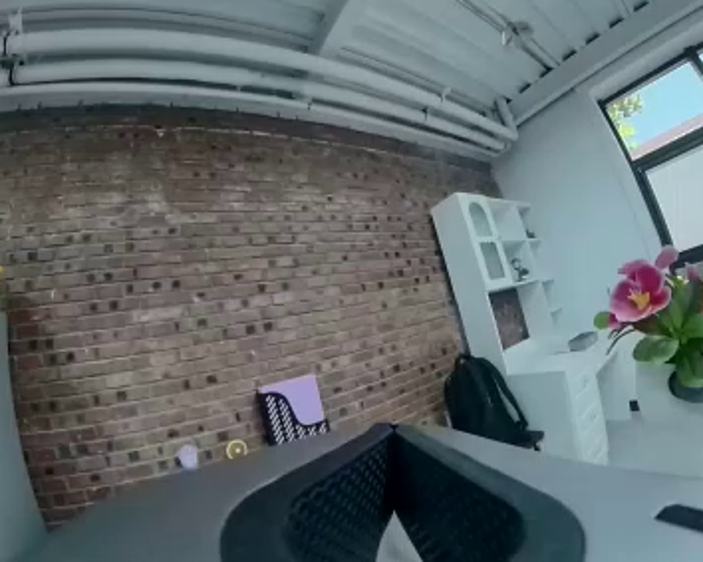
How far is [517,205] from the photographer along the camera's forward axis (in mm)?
2120

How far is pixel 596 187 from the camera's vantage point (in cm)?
186.6

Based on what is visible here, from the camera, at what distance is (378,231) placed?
179.0cm

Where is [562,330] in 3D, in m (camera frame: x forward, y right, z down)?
(2.135, 1.778, 0.437)

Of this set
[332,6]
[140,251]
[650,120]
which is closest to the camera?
[140,251]

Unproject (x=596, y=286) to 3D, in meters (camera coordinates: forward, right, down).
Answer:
(1.916, 1.951, 0.056)

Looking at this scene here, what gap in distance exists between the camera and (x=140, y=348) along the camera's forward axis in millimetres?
1081

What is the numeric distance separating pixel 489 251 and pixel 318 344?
1.187m

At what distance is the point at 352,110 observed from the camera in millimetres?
1752

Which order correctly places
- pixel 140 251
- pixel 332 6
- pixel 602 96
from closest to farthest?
pixel 140 251
pixel 332 6
pixel 602 96

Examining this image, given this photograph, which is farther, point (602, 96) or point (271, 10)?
point (602, 96)

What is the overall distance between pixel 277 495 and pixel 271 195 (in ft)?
5.231

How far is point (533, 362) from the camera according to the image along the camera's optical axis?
1.536 meters

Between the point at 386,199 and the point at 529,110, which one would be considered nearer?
the point at 386,199

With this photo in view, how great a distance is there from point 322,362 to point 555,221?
7.324 ft

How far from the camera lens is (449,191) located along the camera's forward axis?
2.258m

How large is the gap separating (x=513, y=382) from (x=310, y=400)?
1.091m

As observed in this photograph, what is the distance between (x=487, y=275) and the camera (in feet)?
5.498

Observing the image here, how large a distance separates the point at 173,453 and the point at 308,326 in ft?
2.599

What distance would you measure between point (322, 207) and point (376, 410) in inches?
44.29

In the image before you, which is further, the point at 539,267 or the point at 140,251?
the point at 539,267

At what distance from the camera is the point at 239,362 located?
124.8 centimetres

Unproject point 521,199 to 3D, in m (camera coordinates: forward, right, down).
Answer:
(2.444, 1.565, -0.769)
